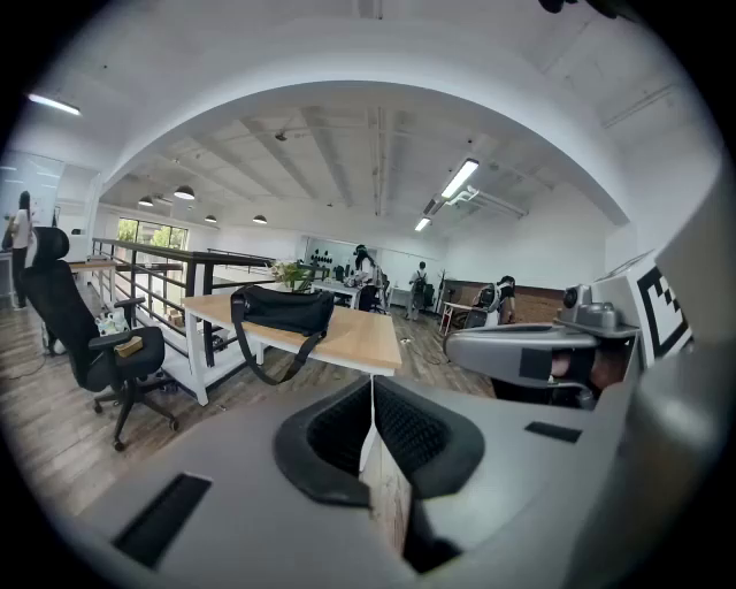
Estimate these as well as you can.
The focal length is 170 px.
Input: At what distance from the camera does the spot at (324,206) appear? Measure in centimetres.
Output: 562.1 centimetres
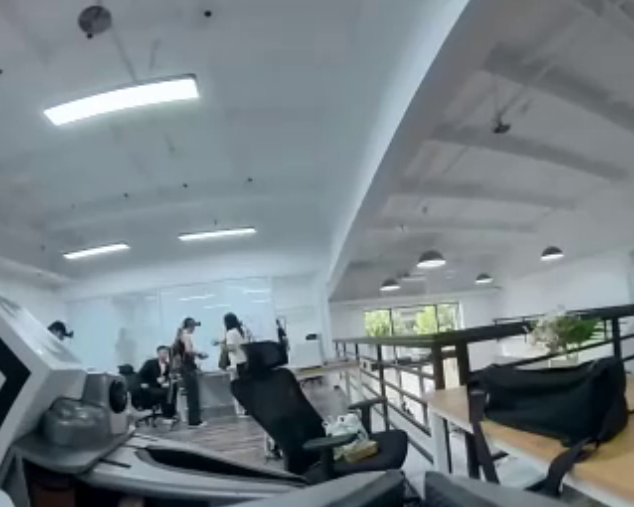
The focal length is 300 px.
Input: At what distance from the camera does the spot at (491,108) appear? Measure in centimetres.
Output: 327.6 centimetres
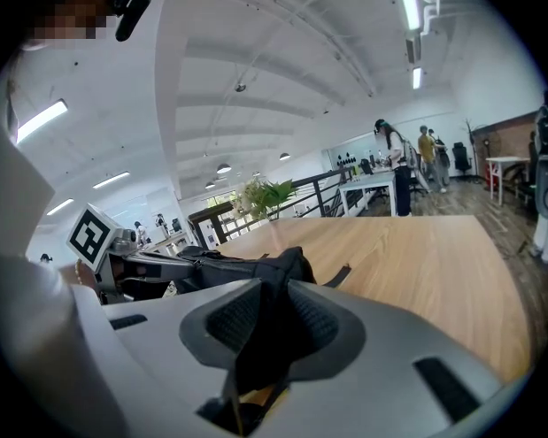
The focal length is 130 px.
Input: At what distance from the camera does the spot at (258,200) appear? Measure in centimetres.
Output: 48.4 centimetres
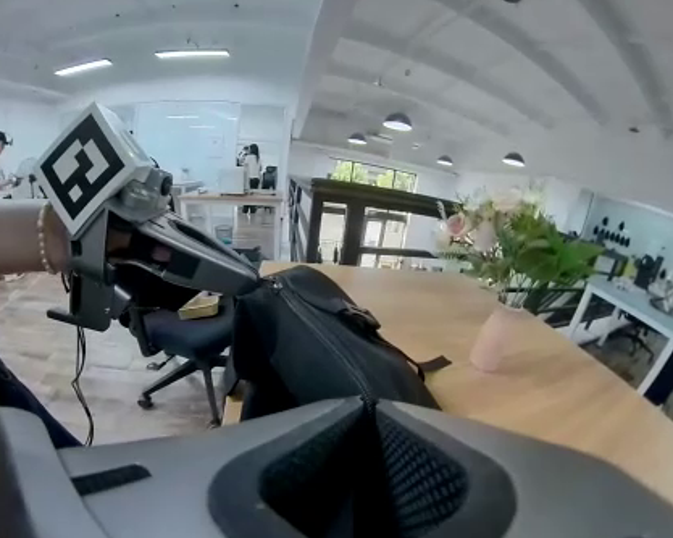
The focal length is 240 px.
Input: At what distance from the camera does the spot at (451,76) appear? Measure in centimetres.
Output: 352.0 centimetres
